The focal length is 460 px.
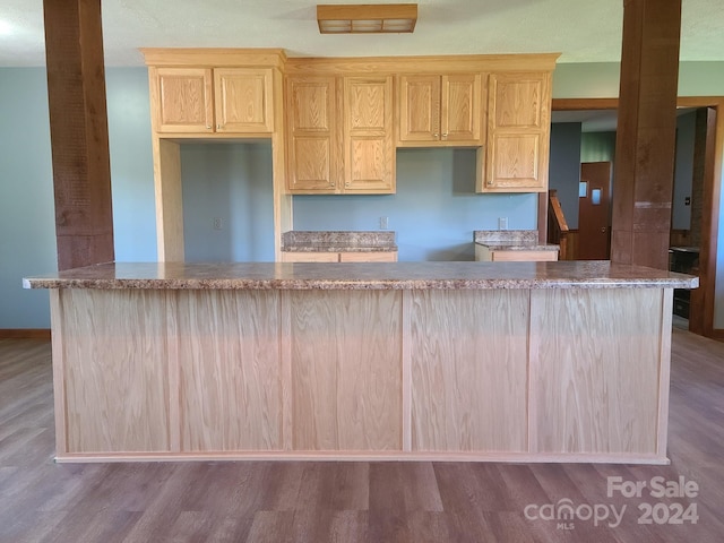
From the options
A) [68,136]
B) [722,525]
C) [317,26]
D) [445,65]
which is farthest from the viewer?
[445,65]

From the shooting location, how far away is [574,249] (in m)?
7.37

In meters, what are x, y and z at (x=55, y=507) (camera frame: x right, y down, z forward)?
(-1.21, 0.93, 1.81)

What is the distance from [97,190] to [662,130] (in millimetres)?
2736

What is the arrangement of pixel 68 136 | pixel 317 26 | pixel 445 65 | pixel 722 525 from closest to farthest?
pixel 722 525 → pixel 68 136 → pixel 317 26 → pixel 445 65

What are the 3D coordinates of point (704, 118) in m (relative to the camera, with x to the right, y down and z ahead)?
(3.72, -1.67, 5.00)

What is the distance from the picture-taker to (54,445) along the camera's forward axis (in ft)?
7.56

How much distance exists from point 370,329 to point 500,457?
0.84 m

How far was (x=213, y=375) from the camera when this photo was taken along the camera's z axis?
210cm

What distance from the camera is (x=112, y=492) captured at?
1.91m

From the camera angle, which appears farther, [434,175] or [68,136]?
[434,175]

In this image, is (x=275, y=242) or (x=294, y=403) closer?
(x=294, y=403)

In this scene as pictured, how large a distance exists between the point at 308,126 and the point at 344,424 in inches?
105

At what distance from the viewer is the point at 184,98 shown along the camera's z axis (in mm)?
3666

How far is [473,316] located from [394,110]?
2.42 m

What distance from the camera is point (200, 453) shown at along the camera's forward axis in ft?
7.00

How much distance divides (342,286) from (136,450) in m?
1.28

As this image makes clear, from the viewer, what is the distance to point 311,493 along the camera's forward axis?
189 cm

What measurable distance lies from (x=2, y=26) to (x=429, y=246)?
363 cm

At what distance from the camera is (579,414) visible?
208 centimetres

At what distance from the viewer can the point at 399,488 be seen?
1918 millimetres

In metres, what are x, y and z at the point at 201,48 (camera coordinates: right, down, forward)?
(-1.24, -1.73, 3.56)

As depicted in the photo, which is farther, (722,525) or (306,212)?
(306,212)
